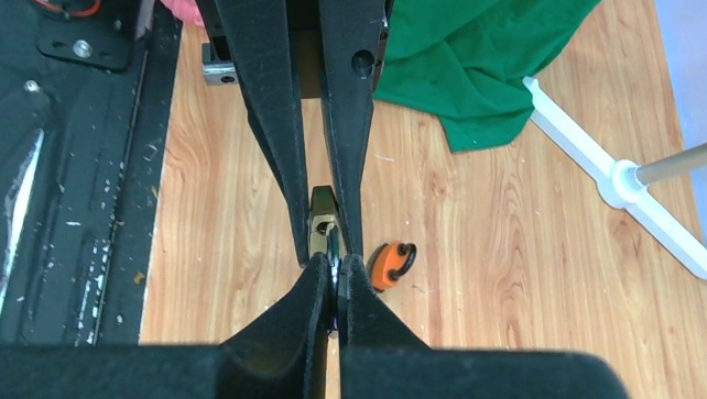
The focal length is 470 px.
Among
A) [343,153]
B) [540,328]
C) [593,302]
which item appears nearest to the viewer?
[343,153]

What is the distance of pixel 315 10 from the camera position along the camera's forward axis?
0.509ft

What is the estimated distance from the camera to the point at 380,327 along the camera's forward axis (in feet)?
0.283

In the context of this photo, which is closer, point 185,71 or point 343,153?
point 343,153

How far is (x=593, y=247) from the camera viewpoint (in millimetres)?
568

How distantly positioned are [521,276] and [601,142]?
0.245 metres

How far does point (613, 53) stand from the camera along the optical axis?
0.690m

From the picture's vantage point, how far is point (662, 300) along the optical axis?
0.586 meters

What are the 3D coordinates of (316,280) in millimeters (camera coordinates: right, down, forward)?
(-9, 20, 113)

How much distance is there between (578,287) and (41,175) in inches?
21.57

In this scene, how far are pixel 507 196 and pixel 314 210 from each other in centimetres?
41.1

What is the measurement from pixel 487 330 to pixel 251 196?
0.893 ft

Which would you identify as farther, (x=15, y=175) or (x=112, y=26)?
(x=112, y=26)

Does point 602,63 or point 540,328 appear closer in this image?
point 540,328

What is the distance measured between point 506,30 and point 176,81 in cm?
37.0

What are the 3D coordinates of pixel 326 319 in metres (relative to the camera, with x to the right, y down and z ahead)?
(-0.005, 0.023, 0.091)

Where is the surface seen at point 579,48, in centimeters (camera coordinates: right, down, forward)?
(32.1, -21.4, 66.4)

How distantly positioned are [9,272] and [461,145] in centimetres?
43.1

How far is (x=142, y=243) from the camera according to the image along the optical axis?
389 millimetres

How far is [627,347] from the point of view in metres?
0.544

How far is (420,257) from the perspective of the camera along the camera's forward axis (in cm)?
47.7

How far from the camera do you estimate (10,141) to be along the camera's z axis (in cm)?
36.8

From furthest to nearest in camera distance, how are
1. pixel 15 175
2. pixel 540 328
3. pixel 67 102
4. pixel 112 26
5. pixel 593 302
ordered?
pixel 593 302
pixel 540 328
pixel 112 26
pixel 67 102
pixel 15 175
